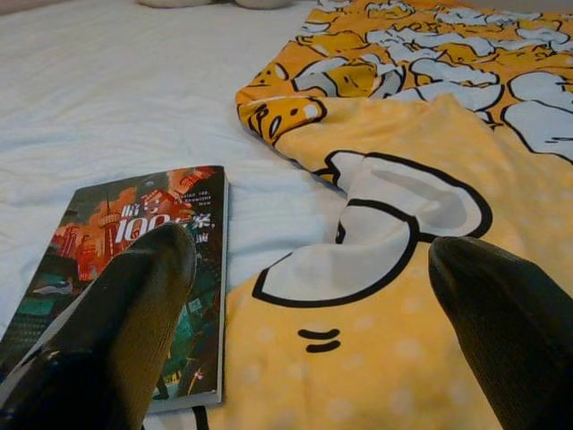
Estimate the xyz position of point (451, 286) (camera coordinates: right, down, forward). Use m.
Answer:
(0.042, 0.019, 0.092)

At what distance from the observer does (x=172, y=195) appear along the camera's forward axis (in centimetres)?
31.0

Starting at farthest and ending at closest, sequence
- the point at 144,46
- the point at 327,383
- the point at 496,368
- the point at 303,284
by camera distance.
1. the point at 144,46
2. the point at 303,284
3. the point at 327,383
4. the point at 496,368

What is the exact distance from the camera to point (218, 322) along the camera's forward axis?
0.219 m

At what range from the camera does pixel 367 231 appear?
9.95 inches

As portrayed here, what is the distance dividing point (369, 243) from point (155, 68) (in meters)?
0.529

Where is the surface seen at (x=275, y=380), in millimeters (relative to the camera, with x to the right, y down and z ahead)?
(-6, 88, 191)

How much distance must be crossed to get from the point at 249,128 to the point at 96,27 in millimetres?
626

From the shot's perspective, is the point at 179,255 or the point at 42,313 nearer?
the point at 179,255

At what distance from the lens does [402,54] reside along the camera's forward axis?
643 millimetres

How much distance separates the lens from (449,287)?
9.4 cm

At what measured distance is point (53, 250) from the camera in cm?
27.6

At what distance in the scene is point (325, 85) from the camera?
19.02 inches

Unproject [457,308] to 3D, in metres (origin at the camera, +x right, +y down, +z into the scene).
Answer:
(0.042, 0.024, 0.090)

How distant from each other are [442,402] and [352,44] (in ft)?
2.167

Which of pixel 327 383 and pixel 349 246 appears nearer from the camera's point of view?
pixel 327 383

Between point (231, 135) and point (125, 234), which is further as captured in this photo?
point (231, 135)

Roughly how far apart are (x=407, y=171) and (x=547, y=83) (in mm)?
426

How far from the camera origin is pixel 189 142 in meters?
0.414

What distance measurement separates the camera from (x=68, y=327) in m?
0.060

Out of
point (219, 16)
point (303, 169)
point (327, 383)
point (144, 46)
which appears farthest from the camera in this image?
point (219, 16)

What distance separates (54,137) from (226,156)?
21.3cm

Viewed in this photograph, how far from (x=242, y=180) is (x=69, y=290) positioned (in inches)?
6.78
